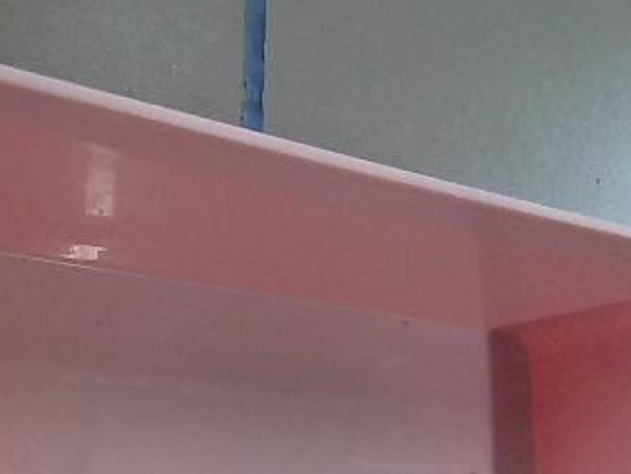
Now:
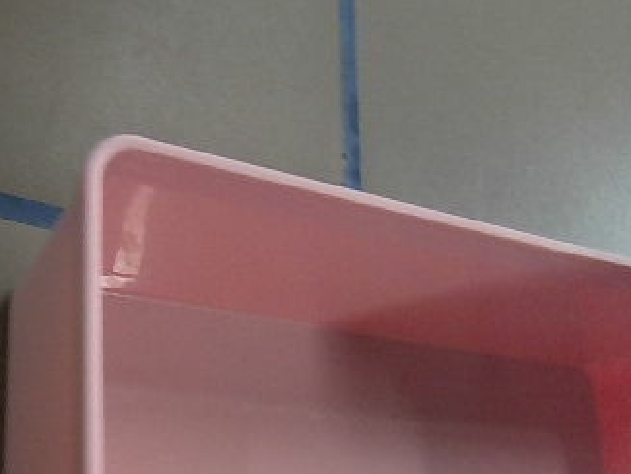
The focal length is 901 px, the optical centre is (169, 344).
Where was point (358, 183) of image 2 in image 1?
[254, 116]
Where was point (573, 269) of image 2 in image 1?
[481, 223]
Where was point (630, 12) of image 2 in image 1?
out of view
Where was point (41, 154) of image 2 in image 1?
out of view
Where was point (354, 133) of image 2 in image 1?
[256, 58]
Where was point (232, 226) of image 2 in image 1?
[39, 160]
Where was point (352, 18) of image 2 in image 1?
out of view
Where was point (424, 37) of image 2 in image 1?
out of view
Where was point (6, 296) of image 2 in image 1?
out of view
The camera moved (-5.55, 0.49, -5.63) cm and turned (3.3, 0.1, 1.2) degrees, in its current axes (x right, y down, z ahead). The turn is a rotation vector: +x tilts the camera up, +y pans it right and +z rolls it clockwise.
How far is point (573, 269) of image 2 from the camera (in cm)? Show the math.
Same point in image 1: (481, 223)
Lens distortion: small
With the camera's turn undone = (481, 223) rotated by (-3.3, -0.1, -1.2) degrees = (475, 269)
Disparity in x = 475 - 573 = -98 px
Pixels from centre = 475 - 169 = 306 px
Depth = (focal length * move right - pixels from centre * move ahead) / disparity = (901 * (-5.55) - 306 * (-5.63)) / (-98) = (-5000.55 - (-1722.78)) / (-98) = -3277.77 / (-98) = 33.4 cm
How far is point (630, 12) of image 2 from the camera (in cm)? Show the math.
Same point in image 1: out of view, so can't triangulate
Depth: about 55.3 cm
